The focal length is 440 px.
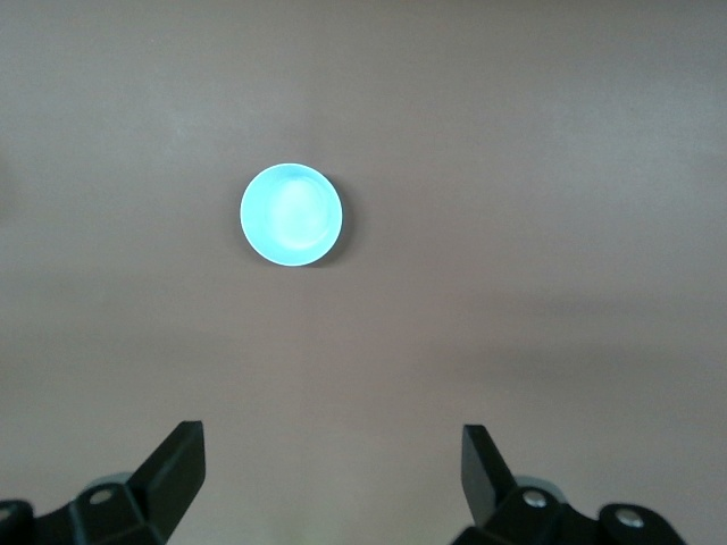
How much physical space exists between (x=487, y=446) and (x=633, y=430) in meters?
0.59

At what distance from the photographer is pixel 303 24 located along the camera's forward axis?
20.37 inches

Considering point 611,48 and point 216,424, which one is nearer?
point 611,48

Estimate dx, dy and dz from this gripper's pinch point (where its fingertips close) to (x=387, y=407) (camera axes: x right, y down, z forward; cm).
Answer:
(4.0, 12.1, 43.5)

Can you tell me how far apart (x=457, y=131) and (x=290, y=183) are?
214mm

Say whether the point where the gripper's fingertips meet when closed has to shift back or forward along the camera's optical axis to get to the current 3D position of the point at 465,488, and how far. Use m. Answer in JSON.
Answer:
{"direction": "back", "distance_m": 0.020}

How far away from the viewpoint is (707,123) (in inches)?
20.51

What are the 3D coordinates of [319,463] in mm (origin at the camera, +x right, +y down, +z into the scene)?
(-66, 268, 618)

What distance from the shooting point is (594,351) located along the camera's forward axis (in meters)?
0.57

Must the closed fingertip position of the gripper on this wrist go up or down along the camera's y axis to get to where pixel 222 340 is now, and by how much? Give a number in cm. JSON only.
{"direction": "down", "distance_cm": 2.9}

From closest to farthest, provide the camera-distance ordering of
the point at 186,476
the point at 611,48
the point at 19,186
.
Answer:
the point at 186,476 < the point at 611,48 < the point at 19,186

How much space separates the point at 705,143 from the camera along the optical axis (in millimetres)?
525

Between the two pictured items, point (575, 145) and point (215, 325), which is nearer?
point (575, 145)

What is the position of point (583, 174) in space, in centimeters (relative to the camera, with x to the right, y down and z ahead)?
(26.6, -12.3, 53.7)

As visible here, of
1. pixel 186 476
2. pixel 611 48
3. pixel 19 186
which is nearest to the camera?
pixel 186 476

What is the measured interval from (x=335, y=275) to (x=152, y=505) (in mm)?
460

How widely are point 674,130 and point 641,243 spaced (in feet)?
0.46

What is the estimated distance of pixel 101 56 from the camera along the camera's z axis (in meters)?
0.53

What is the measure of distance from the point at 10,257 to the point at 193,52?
0.36 meters

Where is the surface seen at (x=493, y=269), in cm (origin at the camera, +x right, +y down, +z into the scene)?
(16.2, -0.6, 56.1)

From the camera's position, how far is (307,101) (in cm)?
53.3

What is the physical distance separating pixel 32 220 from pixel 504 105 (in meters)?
0.62

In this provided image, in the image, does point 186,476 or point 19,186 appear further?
point 19,186

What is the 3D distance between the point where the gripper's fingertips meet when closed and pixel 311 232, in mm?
413

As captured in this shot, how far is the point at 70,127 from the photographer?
548 millimetres

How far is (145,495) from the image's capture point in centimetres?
11.2

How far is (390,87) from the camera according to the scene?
1.730 feet
